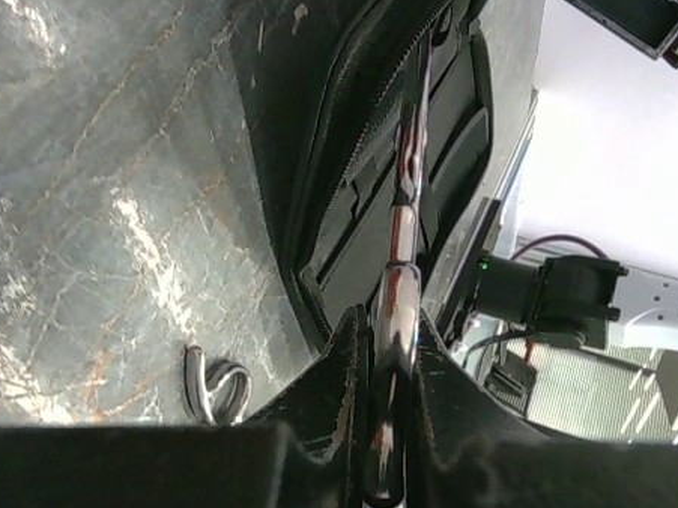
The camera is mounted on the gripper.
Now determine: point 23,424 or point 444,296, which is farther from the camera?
The more distant is point 444,296.

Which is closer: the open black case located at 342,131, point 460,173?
The open black case located at 342,131 is nearer the lens.

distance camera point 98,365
I'd say 0.150 meters.

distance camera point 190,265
I'd say 0.172 meters.

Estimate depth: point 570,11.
Its depth is about 0.645 meters.

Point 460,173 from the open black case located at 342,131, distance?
roughly 0.184 meters

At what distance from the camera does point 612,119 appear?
0.732 meters.

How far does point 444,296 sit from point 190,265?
It's about 0.394 meters.

